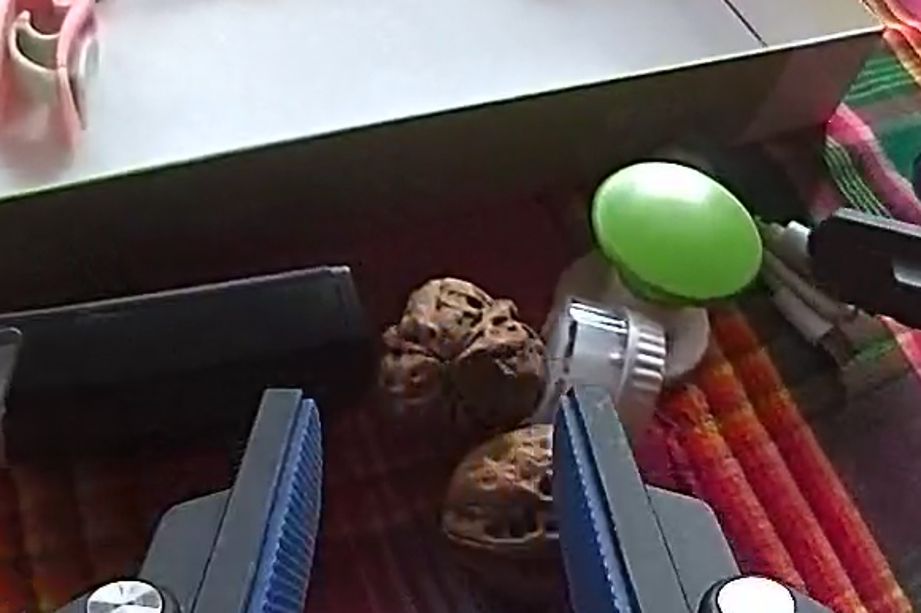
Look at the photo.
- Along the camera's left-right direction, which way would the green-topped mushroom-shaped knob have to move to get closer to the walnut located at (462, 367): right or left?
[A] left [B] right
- A
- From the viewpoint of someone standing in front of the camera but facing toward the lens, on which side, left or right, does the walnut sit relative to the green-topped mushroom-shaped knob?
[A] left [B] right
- B
